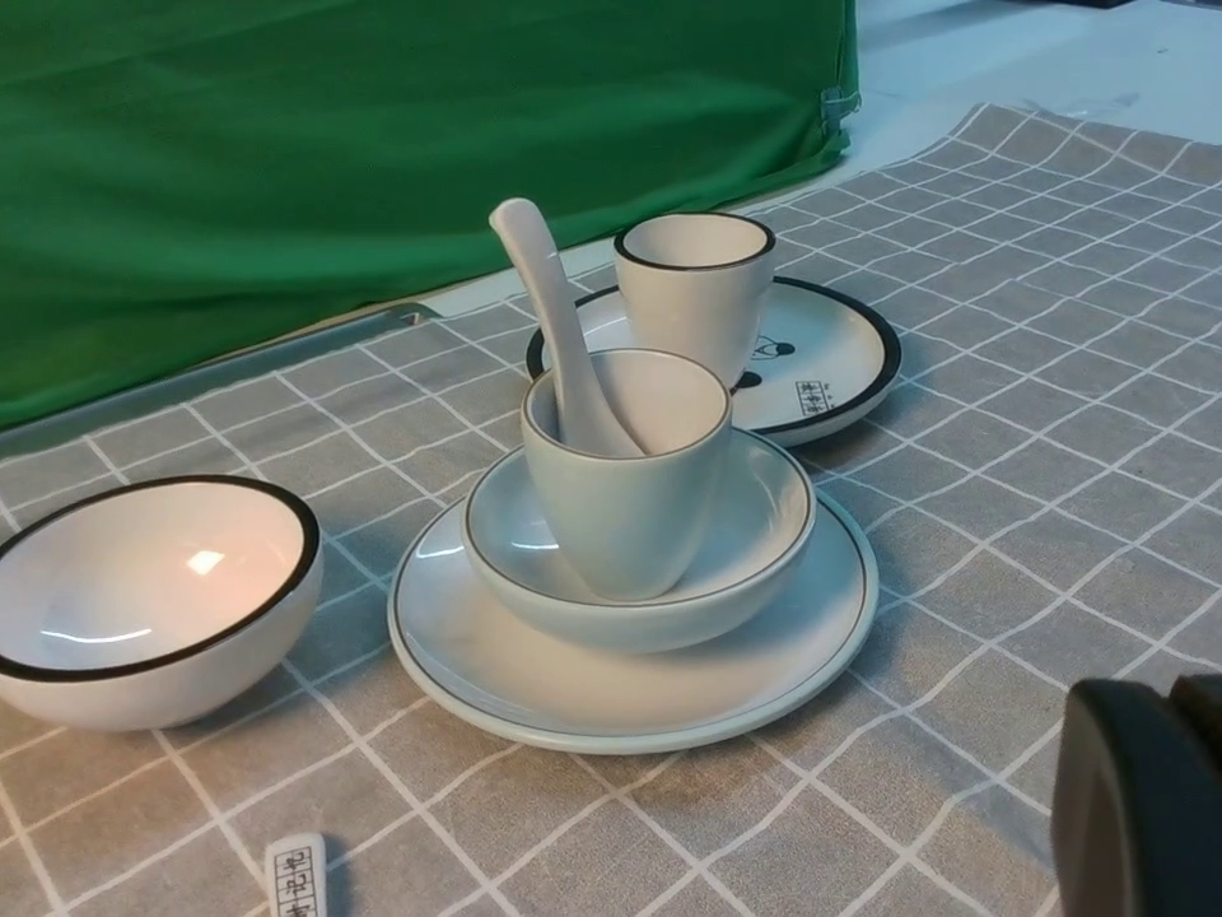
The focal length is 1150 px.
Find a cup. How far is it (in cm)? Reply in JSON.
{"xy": [626, 507], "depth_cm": 38.3}
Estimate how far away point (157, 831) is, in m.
0.353
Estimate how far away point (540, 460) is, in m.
0.386
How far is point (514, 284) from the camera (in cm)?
70.8
